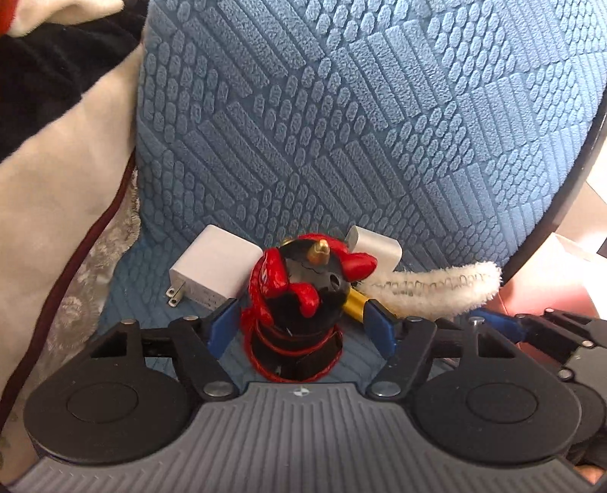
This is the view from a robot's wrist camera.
Input: For this image, is the blue chair cover located at (342,125) less than 0.07 meters away from the camera? True or false?
Output: false
